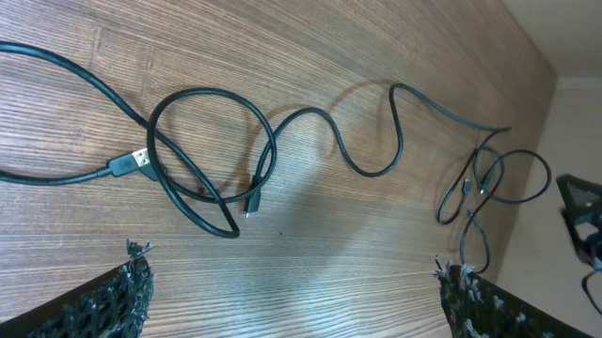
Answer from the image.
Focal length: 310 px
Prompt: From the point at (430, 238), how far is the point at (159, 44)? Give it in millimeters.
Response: 520 millimetres

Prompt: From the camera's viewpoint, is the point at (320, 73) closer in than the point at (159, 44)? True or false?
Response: False

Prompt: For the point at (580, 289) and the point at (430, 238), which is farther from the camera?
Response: The point at (580, 289)

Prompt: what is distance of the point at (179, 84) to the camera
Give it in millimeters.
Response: 257 millimetres

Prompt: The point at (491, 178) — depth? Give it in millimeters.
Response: 661 millimetres

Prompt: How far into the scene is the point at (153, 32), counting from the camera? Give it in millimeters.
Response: 238 millimetres

